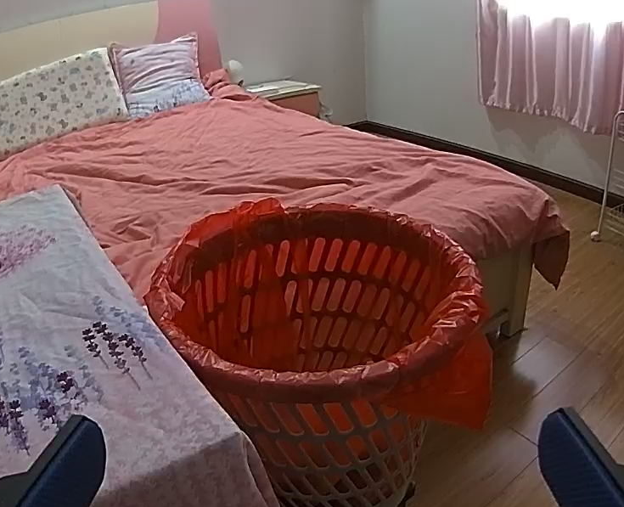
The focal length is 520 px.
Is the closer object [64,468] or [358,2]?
[64,468]

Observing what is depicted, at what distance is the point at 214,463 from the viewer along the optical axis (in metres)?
0.270

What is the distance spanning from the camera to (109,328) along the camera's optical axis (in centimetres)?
36.6

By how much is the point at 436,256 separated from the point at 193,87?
220.7 centimetres

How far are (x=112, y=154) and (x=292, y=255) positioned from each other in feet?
4.844

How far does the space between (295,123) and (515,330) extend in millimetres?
1112

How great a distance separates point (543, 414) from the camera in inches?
46.29

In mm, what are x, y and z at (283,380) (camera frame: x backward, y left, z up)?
(-328, 18, -81)

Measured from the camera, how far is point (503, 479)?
1011mm

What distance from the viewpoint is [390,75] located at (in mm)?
3238

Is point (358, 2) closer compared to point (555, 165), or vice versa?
point (555, 165)

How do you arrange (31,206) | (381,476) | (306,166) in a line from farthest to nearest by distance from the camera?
(306,166)
(31,206)
(381,476)

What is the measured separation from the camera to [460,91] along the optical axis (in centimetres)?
285.8

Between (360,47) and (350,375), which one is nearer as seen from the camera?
(350,375)

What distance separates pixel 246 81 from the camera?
2925 millimetres

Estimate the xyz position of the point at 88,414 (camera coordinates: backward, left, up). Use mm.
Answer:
(-290, 137, -97)

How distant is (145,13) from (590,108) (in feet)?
7.231

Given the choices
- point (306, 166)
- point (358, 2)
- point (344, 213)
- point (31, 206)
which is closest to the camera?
point (344, 213)

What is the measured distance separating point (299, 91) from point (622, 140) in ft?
5.404

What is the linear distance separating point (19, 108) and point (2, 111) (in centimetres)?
8.0

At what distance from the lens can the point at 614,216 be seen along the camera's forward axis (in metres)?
2.087

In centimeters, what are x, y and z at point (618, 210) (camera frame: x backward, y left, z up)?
(-213.1, -141.6, 21.0)

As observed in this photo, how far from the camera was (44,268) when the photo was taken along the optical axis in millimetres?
460
